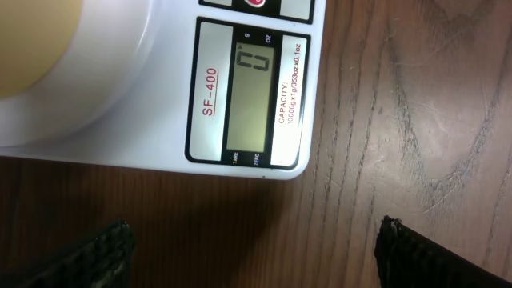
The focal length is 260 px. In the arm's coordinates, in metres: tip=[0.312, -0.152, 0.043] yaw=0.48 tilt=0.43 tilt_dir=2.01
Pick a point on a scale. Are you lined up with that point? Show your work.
Scale: pixel (137, 104)
Spot straight below the gripper: (254, 201)
Offset right in the picture ≈ -0.054 m
Offset up in the picture ≈ 0.052 m
Picture right, in the arm's axes = (cos(yaw), sin(yaw)) = (cos(0.48), sin(0.48)) = (0.887, 0.462)
Picture up, in the arm's axes = (-sin(yaw), cos(yaw)) = (-0.462, 0.887)
Move = offset right · picture right + offset up · picture up = -0.054 · (0.887, 0.462) + 0.052 · (-0.462, 0.887) = (-0.072, 0.021) m
New position = tip + move = (0.312, -0.152) + (-0.072, 0.021) = (0.240, -0.131) m
Length of the move = √((-0.072)² + 0.021²) = 0.075 m
Lined up (within 0.02 m)? 0.075 ≥ 0.02, so no
